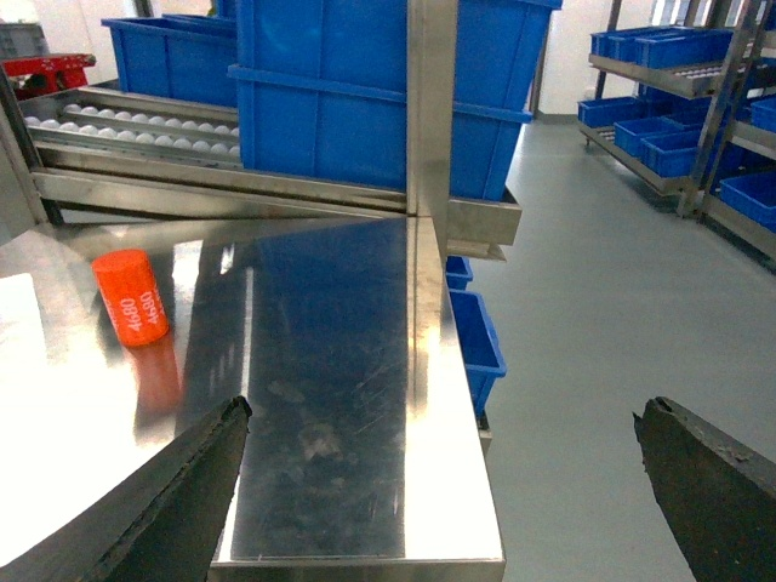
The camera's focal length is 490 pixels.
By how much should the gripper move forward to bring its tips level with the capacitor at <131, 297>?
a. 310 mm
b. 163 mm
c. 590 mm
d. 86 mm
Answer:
a. 310 mm
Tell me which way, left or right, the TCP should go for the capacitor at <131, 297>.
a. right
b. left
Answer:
b. left
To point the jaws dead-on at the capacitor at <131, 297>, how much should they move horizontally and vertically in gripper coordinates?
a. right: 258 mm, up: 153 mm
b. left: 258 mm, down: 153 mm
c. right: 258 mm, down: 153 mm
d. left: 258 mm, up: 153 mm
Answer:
b. left: 258 mm, down: 153 mm
